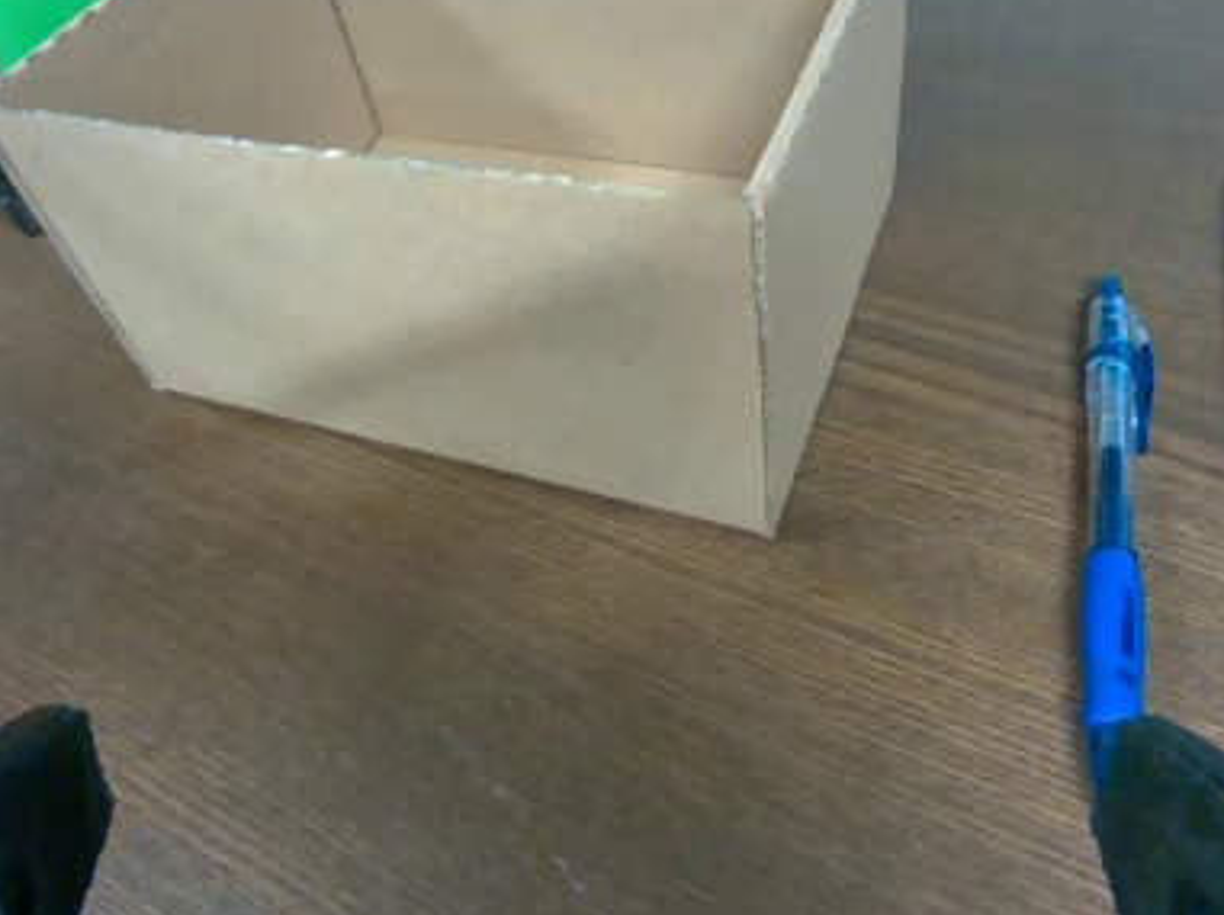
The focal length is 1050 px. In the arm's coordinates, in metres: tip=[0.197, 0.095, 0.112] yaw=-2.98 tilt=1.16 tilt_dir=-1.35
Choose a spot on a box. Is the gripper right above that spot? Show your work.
Box: pixel (438, 223)
Going straight down, the gripper lands: below the image
Error right in the image: about -0.039 m
Error up in the image: about 0.127 m
Image right, in the arm's axes = (cos(yaw), sin(yaw)) = (cos(-2.98), sin(-2.98)) = (-0.987, -0.161)
Image up, in the arm's axes = (-sin(yaw), cos(yaw)) = (0.161, -0.987)
Move = error right * image right + error up * image up = -0.039 * (-0.987, -0.161) + 0.127 * (0.161, -0.987) = (0.059, -0.119) m
Goal = tip + move = (0.197, 0.095) + (0.059, -0.119) = (0.256, -0.024) m
Length of the move = sqrt(0.059^2 + (-0.119)^2) = 0.133 m
Lined up (within 0.02 m)? 0.133 >= 0.02, so no
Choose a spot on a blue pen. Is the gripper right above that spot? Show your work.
Blue pen: pixel (1122, 357)
Going straight down, the gripper lands: below the image
Error right in the image: about 0.114 m
Error up in the image: about 0.139 m
Image right, in the arm's axes = (cos(yaw), sin(yaw)) = (cos(-2.98), sin(-2.98)) = (-0.987, -0.161)
Image up, in the arm's axes = (-sin(yaw), cos(yaw)) = (0.161, -0.987)
Move = error right * image right + error up * image up = 0.114 * (-0.987, -0.161) + 0.139 * (0.161, -0.987) = (-0.090, -0.156) m
Goal = tip + move = (0.197, 0.095) + (-0.090, -0.156) = (0.107, -0.061) m
Length of the move = sqrt((-0.090)^2 + (-0.156)^2) = 0.180 m
Lined up (within 0.02 m)? 0.180 >= 0.02, so no
